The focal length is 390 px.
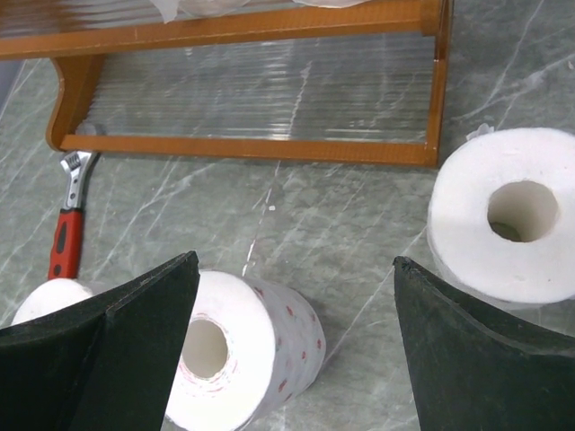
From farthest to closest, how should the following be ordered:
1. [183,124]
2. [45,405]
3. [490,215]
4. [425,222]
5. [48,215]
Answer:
[48,215] > [183,124] > [425,222] > [490,215] > [45,405]

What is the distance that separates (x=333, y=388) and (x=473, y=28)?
1.243 feet

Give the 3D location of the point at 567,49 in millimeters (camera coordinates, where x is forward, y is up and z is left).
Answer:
(345, 154, -261)

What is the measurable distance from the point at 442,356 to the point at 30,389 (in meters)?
0.082

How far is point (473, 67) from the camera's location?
1.227 ft

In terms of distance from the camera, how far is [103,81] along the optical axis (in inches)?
22.44

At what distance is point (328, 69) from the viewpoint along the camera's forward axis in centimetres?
43.5

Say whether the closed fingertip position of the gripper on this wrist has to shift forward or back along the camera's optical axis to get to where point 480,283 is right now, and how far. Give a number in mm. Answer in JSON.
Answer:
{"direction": "forward", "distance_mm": 75}

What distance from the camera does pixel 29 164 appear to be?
1.927 ft

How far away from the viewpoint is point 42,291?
354mm

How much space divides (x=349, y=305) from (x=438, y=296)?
276mm

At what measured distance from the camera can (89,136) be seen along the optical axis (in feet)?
1.704

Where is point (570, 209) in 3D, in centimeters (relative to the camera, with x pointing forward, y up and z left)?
(21.6, 0.3, -16.5)

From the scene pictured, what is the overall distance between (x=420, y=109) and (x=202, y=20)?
219mm

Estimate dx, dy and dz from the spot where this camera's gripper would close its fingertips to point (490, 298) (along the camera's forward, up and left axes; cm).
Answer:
(7.7, -3.2, -12.0)

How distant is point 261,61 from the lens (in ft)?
1.552

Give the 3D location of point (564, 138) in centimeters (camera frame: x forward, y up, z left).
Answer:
(22.5, 4.6, -16.8)

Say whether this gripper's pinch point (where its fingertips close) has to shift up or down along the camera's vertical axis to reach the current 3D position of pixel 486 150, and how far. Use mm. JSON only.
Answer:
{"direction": "up", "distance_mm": 59}

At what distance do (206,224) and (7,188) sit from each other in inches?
14.06

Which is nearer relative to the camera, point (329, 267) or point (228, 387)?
point (228, 387)

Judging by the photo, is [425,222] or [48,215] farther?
[48,215]

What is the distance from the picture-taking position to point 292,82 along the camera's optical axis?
44.9cm

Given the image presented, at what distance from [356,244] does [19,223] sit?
482mm

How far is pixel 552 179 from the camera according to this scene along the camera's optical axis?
0.732 ft

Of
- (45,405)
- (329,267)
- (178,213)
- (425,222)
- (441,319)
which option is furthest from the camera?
(178,213)

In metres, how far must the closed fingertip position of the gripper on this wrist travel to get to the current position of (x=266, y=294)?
0.149

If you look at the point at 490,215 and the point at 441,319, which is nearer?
the point at 441,319
